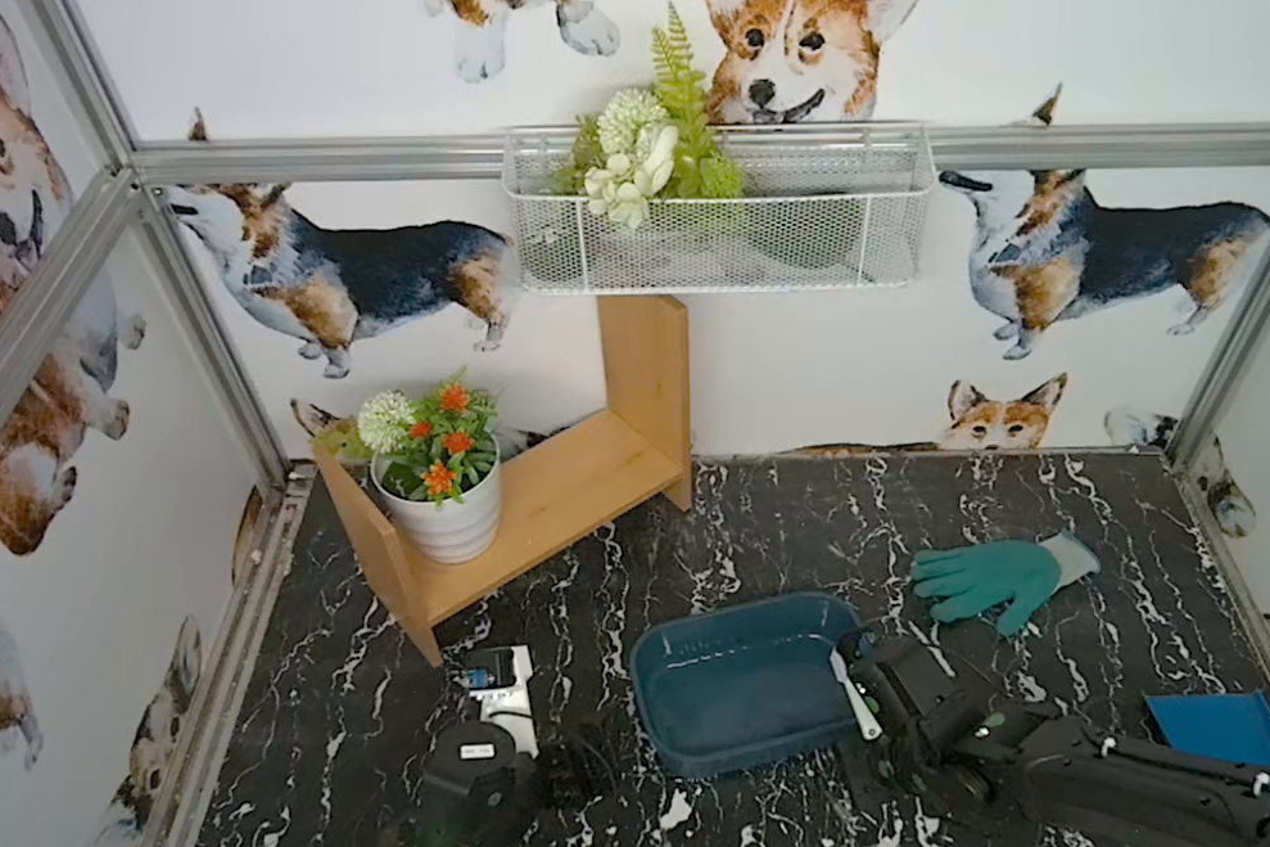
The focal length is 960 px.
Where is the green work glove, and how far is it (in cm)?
(1020, 580), 110.1 cm
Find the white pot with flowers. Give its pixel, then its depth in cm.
(434, 455), 94.3 cm
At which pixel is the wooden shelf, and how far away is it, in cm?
(573, 478), 116.2 cm
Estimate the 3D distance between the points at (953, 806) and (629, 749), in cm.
39.5
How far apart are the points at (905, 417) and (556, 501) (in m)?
0.472
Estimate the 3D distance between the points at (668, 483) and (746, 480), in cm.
13.4
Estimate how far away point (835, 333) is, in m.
1.149
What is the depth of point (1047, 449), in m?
1.281
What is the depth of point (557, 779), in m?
0.783
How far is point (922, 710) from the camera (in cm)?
70.9
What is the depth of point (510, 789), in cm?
69.1
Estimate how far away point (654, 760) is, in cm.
96.9
